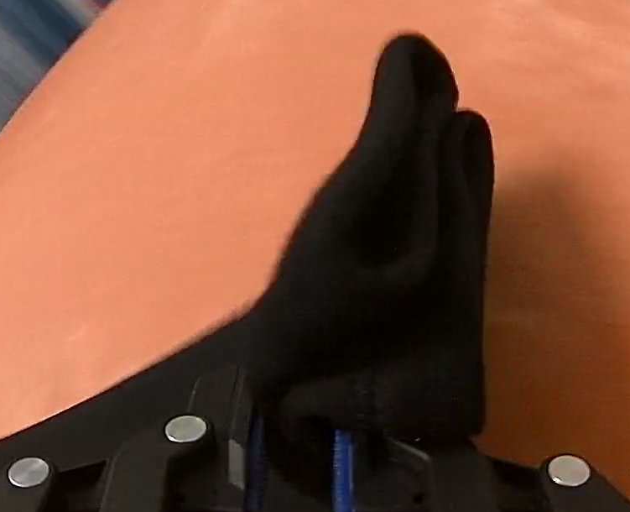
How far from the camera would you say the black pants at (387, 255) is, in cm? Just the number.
8.9
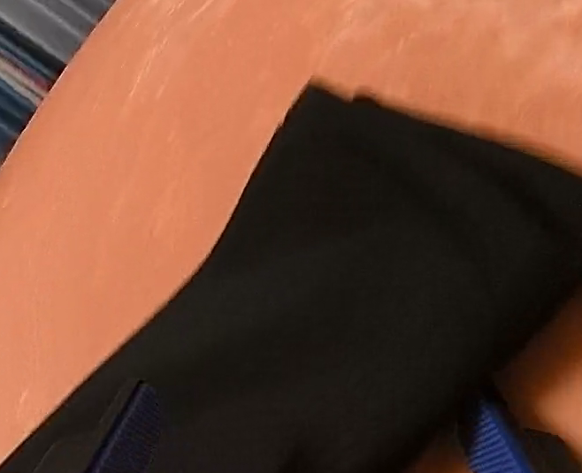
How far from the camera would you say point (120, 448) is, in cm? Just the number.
9.2
